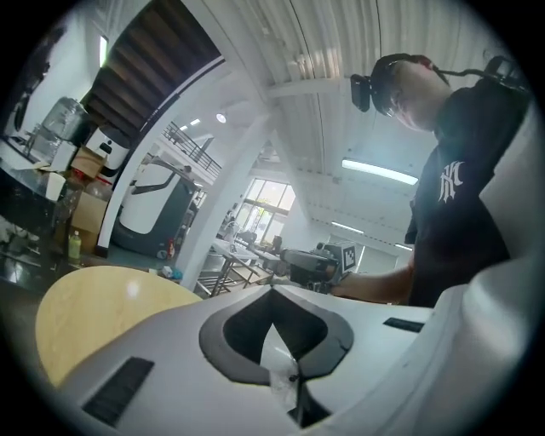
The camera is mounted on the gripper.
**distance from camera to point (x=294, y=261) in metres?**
roughly 0.25 m

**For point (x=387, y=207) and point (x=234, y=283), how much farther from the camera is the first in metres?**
roughly 1.23 m

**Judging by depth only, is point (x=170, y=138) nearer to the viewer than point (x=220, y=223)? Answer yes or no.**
no

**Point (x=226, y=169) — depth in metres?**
roughly 1.42 m

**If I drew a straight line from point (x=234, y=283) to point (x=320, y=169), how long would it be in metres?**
roughly 2.67 m

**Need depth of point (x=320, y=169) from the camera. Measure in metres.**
roughly 2.63 m

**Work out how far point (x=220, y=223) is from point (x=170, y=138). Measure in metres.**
roughly 6.36 m

